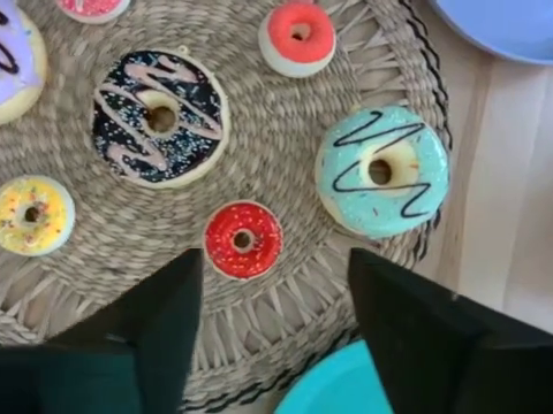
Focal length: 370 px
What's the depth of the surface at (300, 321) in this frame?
25.2 centimeters
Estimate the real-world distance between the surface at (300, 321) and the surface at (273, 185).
9.2 centimeters
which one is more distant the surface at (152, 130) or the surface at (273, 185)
the surface at (273, 185)
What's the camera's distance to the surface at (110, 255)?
23.4 centimeters
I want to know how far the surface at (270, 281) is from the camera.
24.9 centimeters
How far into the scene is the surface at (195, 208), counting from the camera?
24.2 centimeters
